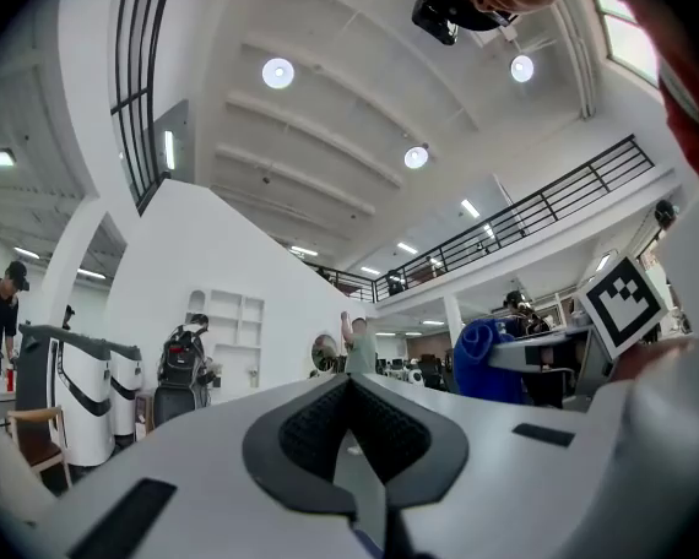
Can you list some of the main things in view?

In view are a black gripper, a pale tabletop, several people, a wooden chair, wall shelves, ceiling lights, a railed balcony and a black-and-white square marker.

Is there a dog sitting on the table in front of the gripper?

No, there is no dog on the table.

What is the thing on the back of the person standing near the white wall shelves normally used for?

It is a backpack, which is normally used for carrying belongings.

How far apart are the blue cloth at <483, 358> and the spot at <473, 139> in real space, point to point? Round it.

About 20 feet

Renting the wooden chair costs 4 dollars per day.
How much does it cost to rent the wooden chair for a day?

Renting the wooden chair costs 4 dollars per day.

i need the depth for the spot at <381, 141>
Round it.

About 14 feet

